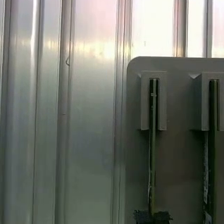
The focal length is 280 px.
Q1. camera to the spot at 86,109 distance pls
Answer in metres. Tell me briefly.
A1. It's roughly 0.196 meters from the lens.

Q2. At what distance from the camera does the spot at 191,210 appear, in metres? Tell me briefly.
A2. 0.178 meters or so.

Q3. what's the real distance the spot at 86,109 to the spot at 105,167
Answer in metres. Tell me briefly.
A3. It comes to 0.043 meters.

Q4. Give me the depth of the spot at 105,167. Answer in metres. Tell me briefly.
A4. 0.193 meters or so.

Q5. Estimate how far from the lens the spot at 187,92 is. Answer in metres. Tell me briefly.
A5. Somewhere near 0.184 meters.

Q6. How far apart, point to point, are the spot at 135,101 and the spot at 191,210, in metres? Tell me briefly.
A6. Just about 0.082 meters.

